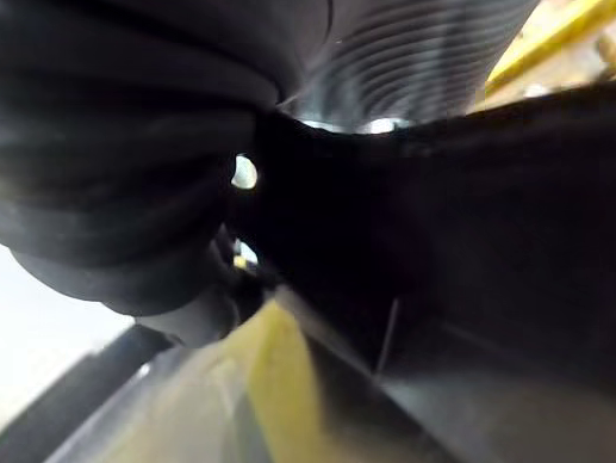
Determine whether the spot at pixel [16, 213] is located at a distance greater than 3.7 inches from the camera.
no

Range to the spot at pixel [608, 233]?
2.7 inches, roughly.

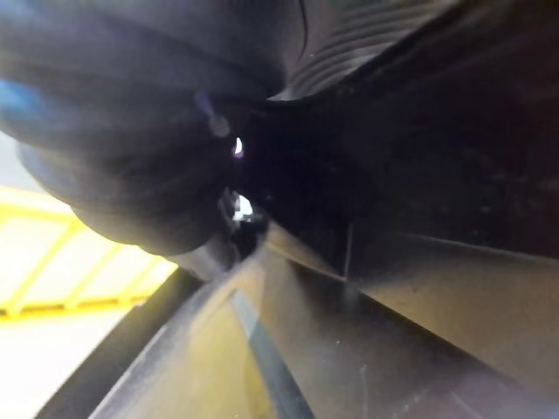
Determine whether the spot at pixel [541, 90] is located at a distance greater than 0.8 inches from the camera.
yes

Range to the spot at pixel [134, 340]?
3.3 inches, roughly.

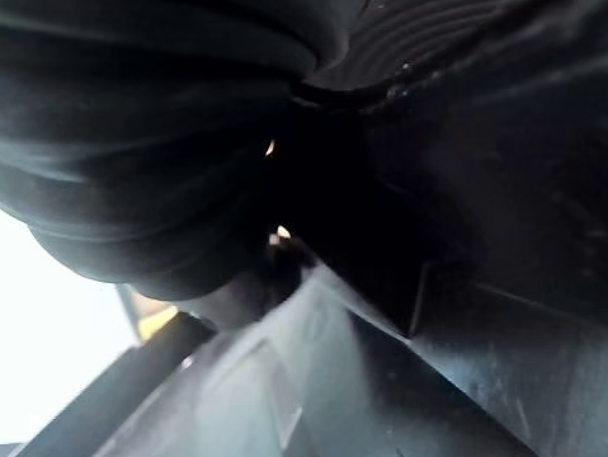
Determine whether the spot at pixel [389, 89] is located at a distance greater than 3 inches from the camera.
no

Range to the spot at pixel [281, 334]?
4.6 inches, roughly.

